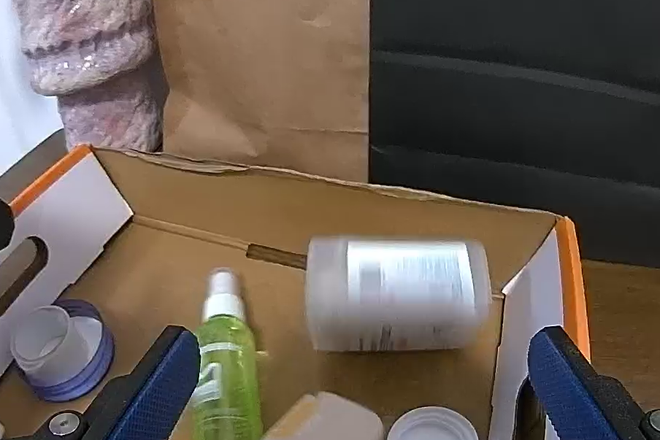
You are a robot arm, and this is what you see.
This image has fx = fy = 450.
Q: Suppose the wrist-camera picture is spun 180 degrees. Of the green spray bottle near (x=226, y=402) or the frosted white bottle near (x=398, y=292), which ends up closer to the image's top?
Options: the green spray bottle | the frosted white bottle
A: the green spray bottle
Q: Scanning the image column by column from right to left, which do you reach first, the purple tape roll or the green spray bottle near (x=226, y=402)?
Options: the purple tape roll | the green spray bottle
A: the green spray bottle
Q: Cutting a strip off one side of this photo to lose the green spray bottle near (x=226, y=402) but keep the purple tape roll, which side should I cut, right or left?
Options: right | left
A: right
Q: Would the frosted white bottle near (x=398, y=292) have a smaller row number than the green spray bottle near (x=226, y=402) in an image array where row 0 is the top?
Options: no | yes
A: yes
